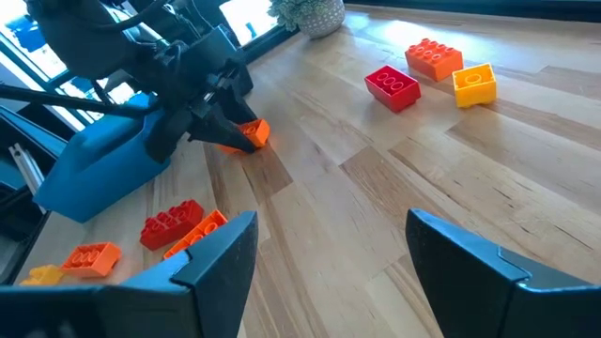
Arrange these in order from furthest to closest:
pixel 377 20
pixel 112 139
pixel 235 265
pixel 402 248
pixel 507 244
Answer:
1. pixel 112 139
2. pixel 377 20
3. pixel 402 248
4. pixel 507 244
5. pixel 235 265

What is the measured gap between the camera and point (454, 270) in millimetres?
77

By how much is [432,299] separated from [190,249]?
0.07 m

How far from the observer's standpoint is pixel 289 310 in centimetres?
21.5

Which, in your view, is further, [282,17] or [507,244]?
[282,17]

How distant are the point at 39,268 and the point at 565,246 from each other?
0.52 metres

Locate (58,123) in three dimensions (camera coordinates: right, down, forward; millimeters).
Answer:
(-2479, -457, 3010)

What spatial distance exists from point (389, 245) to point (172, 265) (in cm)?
17.9

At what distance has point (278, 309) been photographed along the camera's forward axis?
0.717ft

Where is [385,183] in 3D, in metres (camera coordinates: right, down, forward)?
(0.067, 0.012, 0.259)

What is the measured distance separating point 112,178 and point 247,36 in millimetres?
420

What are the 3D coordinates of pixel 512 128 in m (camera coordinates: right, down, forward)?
(0.167, -0.033, 0.244)

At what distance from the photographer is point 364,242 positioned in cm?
22.8

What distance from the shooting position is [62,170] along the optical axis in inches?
19.69

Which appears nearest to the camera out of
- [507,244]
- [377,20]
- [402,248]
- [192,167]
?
[507,244]

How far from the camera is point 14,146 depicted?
1.913 feet

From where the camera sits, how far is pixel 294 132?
38.0 cm

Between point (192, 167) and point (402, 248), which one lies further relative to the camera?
point (192, 167)

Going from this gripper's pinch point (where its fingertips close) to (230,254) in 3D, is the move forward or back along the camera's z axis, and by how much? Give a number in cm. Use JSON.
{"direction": "back", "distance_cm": 3.3}

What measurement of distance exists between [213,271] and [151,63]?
296 millimetres

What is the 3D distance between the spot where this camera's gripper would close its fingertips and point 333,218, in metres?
0.15

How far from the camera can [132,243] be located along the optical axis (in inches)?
14.06

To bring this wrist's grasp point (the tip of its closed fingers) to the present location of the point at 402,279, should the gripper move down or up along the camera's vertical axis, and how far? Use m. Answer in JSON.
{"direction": "down", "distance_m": 0.053}

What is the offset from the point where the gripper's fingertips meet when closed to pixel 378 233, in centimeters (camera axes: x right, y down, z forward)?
(4.4, 3.0, 11.9)

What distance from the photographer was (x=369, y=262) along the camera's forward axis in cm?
21.5

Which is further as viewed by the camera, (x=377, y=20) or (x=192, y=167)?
(x=377, y=20)

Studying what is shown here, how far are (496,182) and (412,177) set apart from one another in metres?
0.06
